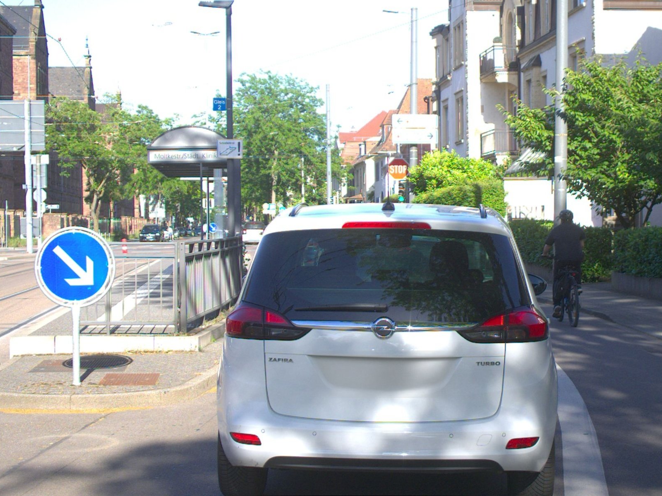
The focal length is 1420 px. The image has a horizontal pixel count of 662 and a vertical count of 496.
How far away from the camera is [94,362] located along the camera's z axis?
45.9ft

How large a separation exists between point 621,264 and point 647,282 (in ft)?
15.3

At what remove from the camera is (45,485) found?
8.22 m

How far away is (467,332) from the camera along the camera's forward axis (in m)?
6.89

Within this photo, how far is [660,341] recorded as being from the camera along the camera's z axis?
60.6 feet

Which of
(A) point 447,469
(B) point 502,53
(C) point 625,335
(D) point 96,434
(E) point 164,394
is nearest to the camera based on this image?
(A) point 447,469

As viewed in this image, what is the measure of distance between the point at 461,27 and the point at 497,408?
63.1 meters

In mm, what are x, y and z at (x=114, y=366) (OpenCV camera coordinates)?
(-2063, 1126, 13546)

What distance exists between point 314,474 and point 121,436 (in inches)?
134

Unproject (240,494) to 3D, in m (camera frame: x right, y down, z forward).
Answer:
(-0.48, 1.30, 7.52)

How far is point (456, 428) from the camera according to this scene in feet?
22.7

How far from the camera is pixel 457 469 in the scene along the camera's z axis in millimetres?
6835

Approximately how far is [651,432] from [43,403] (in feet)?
15.5

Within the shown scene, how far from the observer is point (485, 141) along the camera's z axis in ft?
209

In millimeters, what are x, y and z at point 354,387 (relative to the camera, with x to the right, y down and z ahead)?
(117, 680, 6982)

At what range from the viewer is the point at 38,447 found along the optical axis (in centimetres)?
971

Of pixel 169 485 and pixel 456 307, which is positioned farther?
pixel 169 485

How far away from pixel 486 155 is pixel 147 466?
5568 cm

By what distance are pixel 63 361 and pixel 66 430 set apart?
3.87m

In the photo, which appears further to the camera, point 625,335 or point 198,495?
point 625,335

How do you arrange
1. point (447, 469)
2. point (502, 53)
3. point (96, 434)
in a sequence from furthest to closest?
point (502, 53)
point (96, 434)
point (447, 469)

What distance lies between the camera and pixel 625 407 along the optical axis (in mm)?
11802

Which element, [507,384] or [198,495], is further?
[198,495]
